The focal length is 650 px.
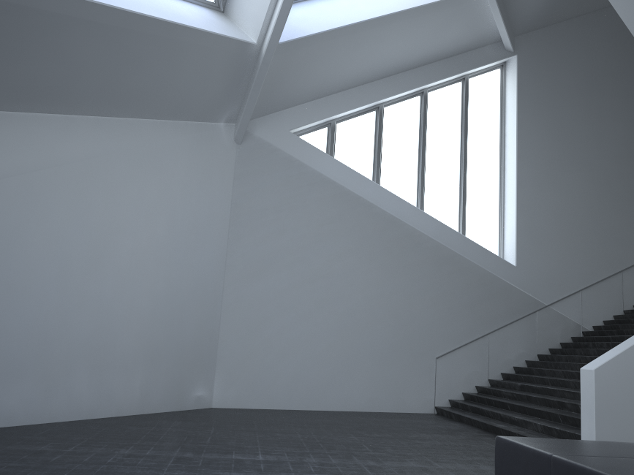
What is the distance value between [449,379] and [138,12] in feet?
34.8

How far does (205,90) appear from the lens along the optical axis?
12313 millimetres

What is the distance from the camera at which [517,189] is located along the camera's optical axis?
17.0m

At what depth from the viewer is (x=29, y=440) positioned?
311 inches

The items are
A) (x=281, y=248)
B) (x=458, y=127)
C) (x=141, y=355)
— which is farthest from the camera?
(x=458, y=127)

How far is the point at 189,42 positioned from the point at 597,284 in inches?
501

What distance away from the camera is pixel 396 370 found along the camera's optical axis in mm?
14905

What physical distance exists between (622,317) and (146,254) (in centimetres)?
1272

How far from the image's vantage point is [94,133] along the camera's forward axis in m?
10.5

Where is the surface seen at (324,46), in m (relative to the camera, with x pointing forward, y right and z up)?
(13.64, 0.16, 4.05)

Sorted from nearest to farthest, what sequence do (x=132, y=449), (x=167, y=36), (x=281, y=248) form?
(x=132, y=449) → (x=167, y=36) → (x=281, y=248)

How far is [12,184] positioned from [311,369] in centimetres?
747

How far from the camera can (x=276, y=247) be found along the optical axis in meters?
14.2

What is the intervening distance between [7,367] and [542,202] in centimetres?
1348

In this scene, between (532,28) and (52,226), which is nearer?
(52,226)

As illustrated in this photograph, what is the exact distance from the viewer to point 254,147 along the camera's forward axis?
14.3 m

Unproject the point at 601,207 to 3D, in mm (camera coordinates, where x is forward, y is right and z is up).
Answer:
(18047, 7980, 831)

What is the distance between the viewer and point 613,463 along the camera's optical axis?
499cm

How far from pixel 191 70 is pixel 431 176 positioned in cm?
749

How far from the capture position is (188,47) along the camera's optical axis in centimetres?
1097

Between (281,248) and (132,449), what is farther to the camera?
(281,248)

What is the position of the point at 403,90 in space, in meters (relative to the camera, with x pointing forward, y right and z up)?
(16.01, 2.15, 3.67)

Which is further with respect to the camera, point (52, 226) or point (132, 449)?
point (52, 226)
